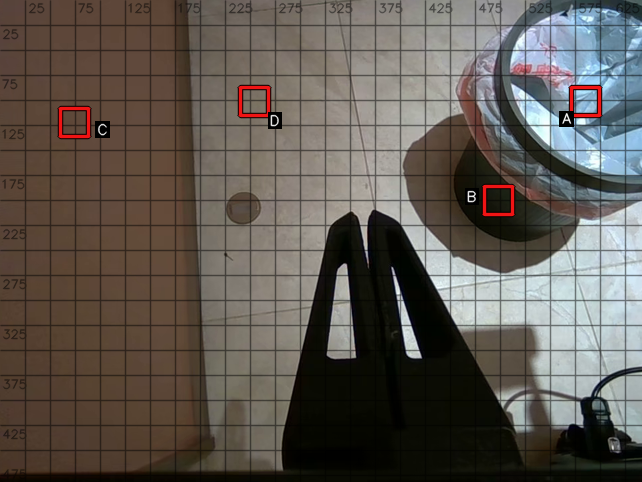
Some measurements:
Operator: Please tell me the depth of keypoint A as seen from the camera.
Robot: The camera is 57.4 centimeters from keypoint A.
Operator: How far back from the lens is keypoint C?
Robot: Keypoint C sits about 38.0 centimeters away.
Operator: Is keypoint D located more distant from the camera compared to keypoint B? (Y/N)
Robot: Y
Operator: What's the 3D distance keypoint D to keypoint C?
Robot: I'd say 47.9 centimeters.
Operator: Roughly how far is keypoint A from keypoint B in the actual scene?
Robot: They're about 16.8 centimeters apart.
